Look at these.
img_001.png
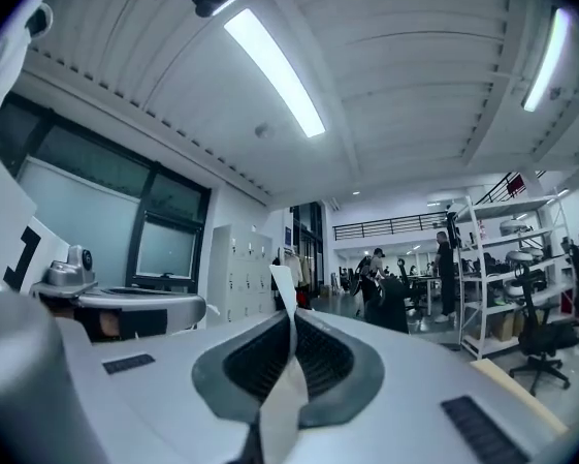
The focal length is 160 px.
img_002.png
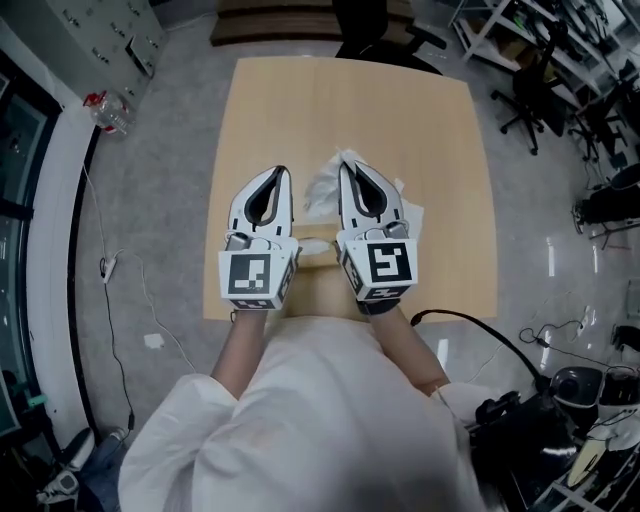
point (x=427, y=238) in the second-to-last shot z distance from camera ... 3.8 metres
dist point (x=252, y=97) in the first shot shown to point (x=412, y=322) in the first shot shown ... 3.9 metres
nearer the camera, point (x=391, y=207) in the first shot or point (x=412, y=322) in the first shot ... point (x=412, y=322) in the first shot
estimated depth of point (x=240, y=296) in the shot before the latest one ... 1.8 metres
